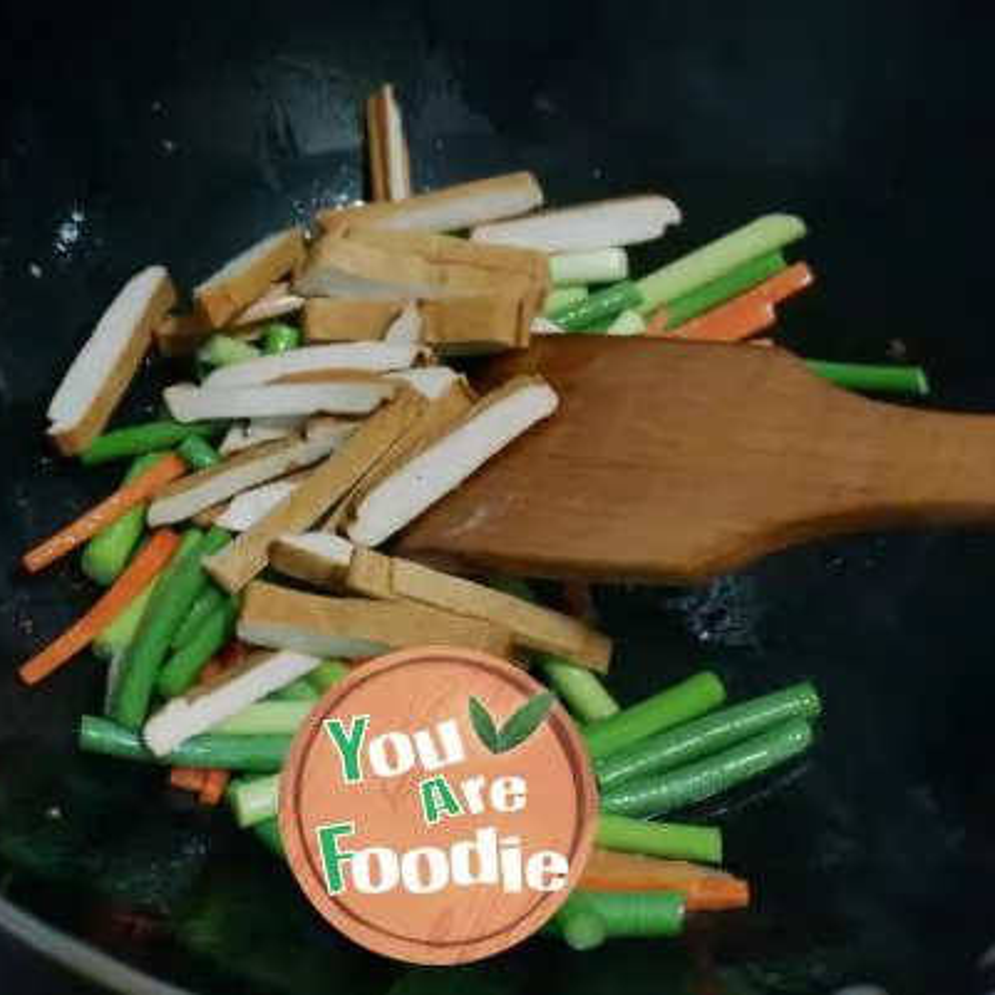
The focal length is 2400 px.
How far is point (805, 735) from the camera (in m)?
0.555
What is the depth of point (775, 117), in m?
0.611
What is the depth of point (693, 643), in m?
0.586
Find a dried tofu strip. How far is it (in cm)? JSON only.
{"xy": [356, 626], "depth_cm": 53.4}
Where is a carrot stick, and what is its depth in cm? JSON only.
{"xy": [666, 879], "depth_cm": 52.8}
